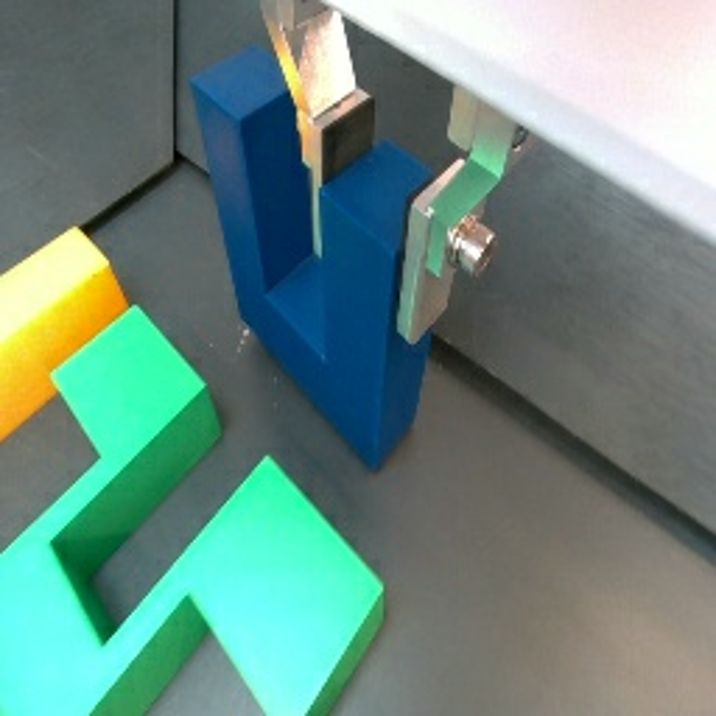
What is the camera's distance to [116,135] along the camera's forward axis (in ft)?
1.000

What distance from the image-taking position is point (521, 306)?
8.22 inches

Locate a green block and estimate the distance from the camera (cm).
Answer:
(269, 571), 15.1 cm

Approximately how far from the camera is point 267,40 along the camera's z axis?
29.1 cm

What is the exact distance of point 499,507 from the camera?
192mm

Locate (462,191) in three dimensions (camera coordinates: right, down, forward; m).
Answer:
(0.030, -0.033, 0.115)

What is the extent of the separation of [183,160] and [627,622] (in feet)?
1.147

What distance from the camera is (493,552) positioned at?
18.2 cm

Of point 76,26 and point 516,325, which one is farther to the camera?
point 76,26

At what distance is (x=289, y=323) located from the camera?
0.208 metres

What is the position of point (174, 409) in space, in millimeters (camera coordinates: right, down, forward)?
(-75, 16, 187)

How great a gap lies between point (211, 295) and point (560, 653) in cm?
22.2

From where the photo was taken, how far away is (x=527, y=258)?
208 mm

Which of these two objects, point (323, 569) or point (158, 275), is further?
point (158, 275)

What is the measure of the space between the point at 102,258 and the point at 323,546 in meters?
0.166

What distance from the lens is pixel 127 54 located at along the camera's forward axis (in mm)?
311

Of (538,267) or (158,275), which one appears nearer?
(538,267)

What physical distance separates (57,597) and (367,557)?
11.4cm
